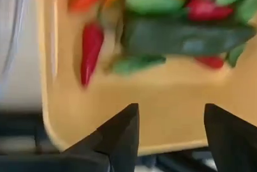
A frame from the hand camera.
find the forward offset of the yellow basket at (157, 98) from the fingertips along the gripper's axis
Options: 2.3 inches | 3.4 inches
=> 3.4 inches
